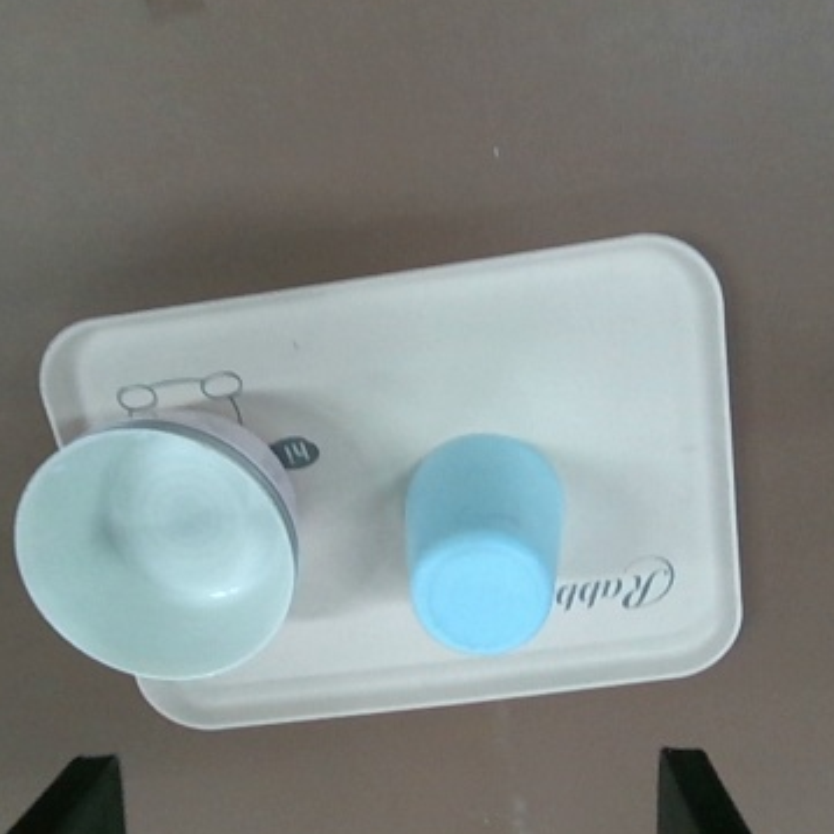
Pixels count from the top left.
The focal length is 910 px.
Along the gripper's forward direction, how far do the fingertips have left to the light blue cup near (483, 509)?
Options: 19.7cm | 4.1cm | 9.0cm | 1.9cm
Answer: 19.7cm
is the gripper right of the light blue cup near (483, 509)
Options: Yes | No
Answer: No
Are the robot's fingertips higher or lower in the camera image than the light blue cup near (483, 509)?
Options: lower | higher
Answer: lower
